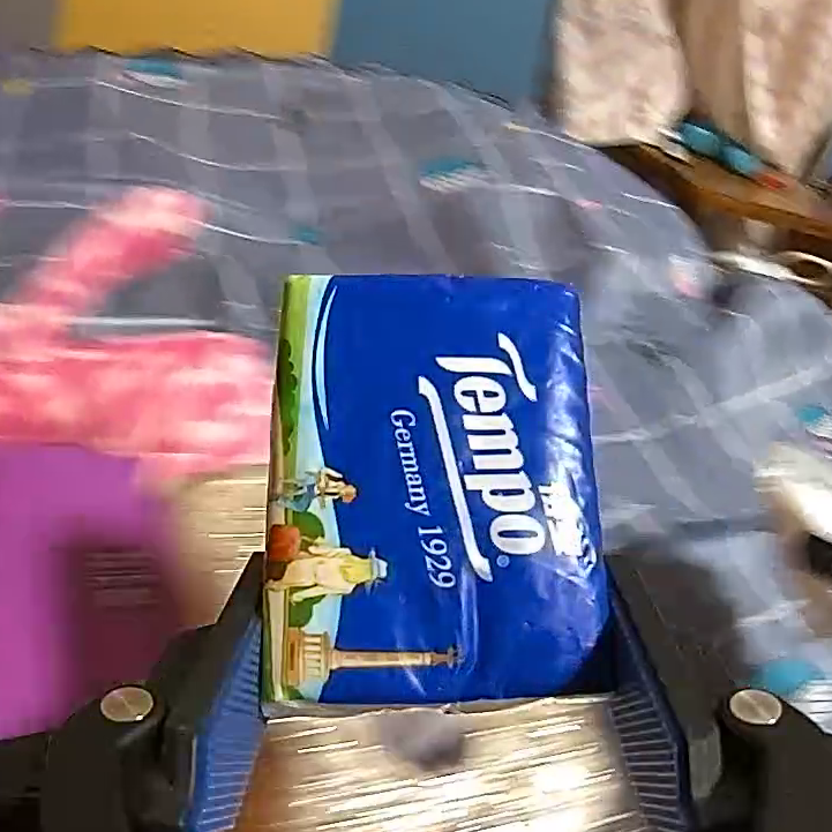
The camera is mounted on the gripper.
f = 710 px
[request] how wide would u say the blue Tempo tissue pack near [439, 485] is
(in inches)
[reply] 2.0
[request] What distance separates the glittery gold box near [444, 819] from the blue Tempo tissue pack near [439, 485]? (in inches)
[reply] 4.7
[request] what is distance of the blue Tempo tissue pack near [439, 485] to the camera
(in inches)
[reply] 4.1
